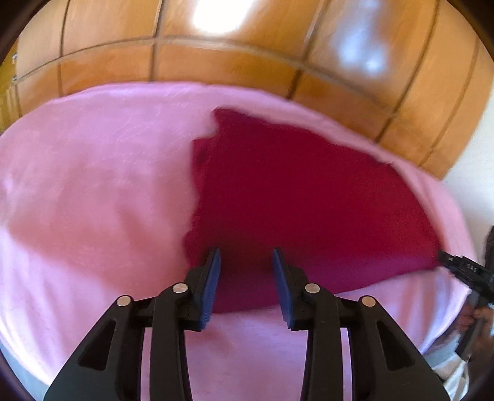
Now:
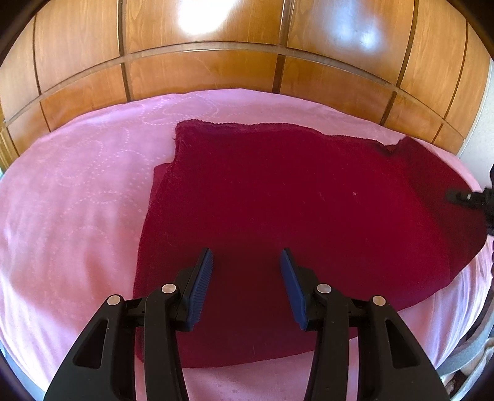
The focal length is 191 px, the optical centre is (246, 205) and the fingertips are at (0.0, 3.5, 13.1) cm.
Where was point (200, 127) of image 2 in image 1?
[236, 115]
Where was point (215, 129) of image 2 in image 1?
[247, 119]
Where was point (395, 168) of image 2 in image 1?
[382, 183]
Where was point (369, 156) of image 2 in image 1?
[362, 168]
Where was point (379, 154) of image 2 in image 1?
[371, 168]
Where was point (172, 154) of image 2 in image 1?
[204, 133]
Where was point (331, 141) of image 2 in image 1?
[336, 149]
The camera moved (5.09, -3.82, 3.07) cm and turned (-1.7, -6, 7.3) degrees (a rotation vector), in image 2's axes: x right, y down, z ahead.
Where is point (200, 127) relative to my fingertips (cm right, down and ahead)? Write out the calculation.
Match in image 1: (236, 115)
Lens distortion: small
Corrected for the turn = (236, 115) rotated by (1.7, 6, -7.3) degrees = (244, 109)
Disparity in x = 244 - 200 = 44 px
Pixels from centre = 244 - 246 = -2 px
Depth = (focal length * move right - pixels from centre * move ahead) / disparity = (191 * 5.09 - (-2) * 3.07) / 44 = (972.19 - (-6.14)) / 44 = 978.33 / 44 = 22.2 cm
Right of the camera ≈ -5.8 cm
Down from the camera ≈ -9.8 cm
From the fingertips = (right, down, depth) - fingertips = (-5.8, -9.8, 22.2) - (0.0, 3.5, 13.1) = (-5.8, -13.3, 9.1) cm
Would the fingertips close on that exact spot? no
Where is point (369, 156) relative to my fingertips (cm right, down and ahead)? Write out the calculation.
Match in image 1: (362, 168)
Lens distortion: too large to triangulate
Estimated depth ≈ 22.9 cm
Right of the camera ≈ 17.9 cm
Down from the camera ≈ -7.1 cm
From the fingertips = (right, down, depth) - fingertips = (17.9, -7.1, 22.9) - (0.0, 3.5, 13.1) = (17.9, -10.6, 9.8) cm
Would the fingertips close on that exact spot? no
